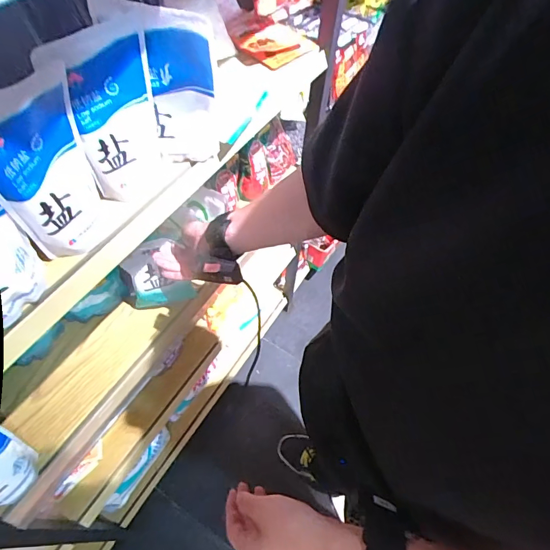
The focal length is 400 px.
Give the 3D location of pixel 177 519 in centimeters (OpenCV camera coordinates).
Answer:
(-29.0, 72.5, 118.8)

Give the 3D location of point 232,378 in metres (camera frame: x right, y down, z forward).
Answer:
(-0.144, 0.349, 1.349)

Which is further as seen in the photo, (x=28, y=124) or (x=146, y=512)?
(x=146, y=512)

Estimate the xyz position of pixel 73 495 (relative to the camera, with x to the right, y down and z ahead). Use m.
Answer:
(-0.422, 0.463, 0.842)

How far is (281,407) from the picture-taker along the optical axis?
1.420 meters

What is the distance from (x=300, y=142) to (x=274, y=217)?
0.611m

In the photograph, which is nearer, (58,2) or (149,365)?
(58,2)

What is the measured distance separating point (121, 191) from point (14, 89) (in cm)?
17.5

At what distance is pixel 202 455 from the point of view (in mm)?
1301

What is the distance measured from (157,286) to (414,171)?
54.4 centimetres

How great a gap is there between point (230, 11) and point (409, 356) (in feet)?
2.464

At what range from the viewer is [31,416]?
2.137 feet

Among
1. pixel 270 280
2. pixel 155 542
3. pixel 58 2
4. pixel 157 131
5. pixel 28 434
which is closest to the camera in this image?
pixel 58 2

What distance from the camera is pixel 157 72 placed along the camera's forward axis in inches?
17.80

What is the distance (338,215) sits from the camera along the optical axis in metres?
0.367

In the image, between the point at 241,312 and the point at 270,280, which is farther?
the point at 270,280

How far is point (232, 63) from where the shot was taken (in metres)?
0.684

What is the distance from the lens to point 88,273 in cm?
47.3

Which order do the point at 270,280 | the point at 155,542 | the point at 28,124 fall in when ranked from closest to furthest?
1. the point at 28,124
2. the point at 155,542
3. the point at 270,280

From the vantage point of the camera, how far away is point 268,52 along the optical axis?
675mm

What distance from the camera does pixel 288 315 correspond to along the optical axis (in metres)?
1.594

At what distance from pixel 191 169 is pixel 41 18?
0.225 m

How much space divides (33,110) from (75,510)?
0.820 m
